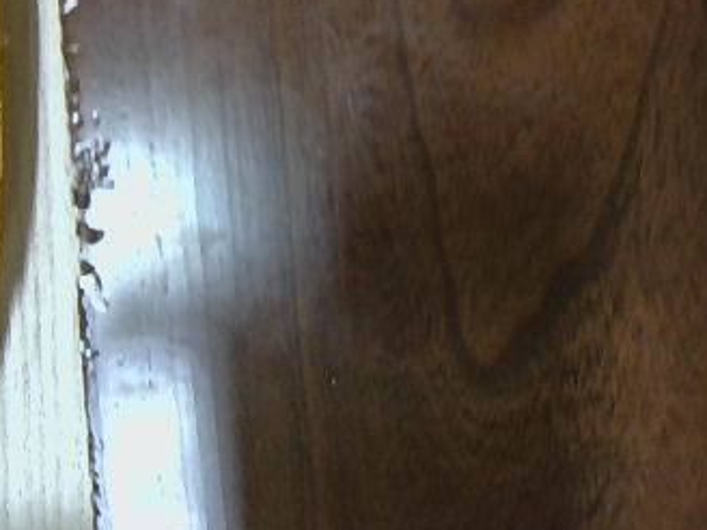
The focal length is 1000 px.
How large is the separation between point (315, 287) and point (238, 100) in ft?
0.161

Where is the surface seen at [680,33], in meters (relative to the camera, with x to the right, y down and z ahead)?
(0.077, -0.054, 0.228)

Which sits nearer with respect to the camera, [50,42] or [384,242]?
[384,242]

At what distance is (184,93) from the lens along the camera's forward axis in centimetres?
23.7

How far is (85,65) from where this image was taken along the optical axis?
23.6cm

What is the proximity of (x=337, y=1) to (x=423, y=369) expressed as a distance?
92mm

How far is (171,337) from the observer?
0.251 metres

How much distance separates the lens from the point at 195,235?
0.803 feet

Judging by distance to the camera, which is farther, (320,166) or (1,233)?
(1,233)

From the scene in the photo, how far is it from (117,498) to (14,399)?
0.357ft

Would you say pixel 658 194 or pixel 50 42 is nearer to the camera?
pixel 658 194

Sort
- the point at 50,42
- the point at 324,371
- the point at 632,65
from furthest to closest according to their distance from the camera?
the point at 50,42, the point at 324,371, the point at 632,65

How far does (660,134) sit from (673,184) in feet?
0.041

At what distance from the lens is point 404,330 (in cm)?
24.8

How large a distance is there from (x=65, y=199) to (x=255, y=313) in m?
0.116

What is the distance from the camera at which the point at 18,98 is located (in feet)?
1.071

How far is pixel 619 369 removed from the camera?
0.812 ft

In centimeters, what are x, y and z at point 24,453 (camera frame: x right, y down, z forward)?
(-11.3, 6.5, 35.7)

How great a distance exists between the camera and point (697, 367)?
24.6 cm

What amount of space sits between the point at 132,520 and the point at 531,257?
0.121 metres

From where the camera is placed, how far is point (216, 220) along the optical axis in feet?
0.800

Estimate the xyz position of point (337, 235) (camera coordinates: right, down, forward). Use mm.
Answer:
(-4, -7, 243)

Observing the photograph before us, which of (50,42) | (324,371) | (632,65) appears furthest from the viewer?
(50,42)
